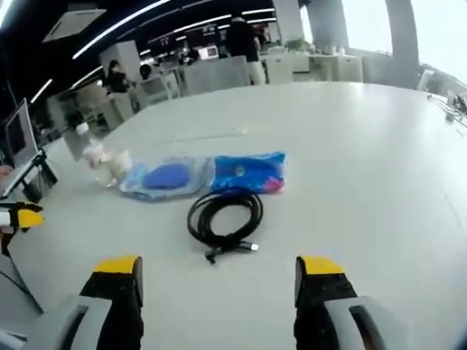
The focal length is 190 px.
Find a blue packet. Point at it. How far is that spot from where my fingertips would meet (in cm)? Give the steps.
Where the fingertips would meet: pixel (231, 250), depth ~ 12.8 cm
Blue packet: pixel (256, 173), depth ~ 33.1 cm
Forward = object depth - fingertip depth = 33.1 - 12.8 = 20.3 cm
Right of the fingertips ~ 6.2 cm
Down from the fingertips ~ -5.4 cm
Total distance = sqrt(forward**2 + right**2 + down**2) = sqrt(20.3**2 + 6.2**2 + (-5.4)**2) = 21.9 cm
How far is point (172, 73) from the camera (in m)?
3.52
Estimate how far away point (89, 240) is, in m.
0.30
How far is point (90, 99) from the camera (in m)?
4.05
